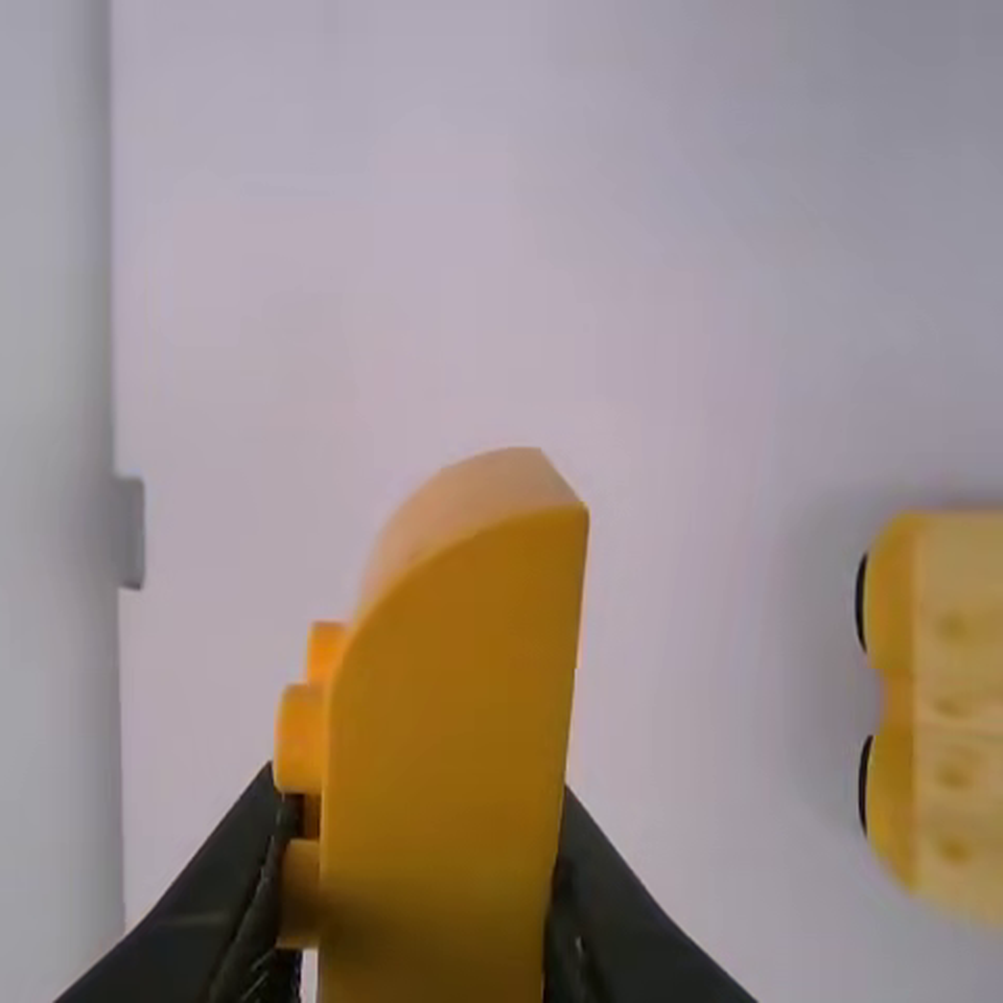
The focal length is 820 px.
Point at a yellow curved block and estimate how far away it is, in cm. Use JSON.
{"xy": [423, 732], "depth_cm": 5.9}
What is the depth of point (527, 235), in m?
0.287
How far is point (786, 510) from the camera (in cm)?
23.3
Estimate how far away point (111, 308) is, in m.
0.508
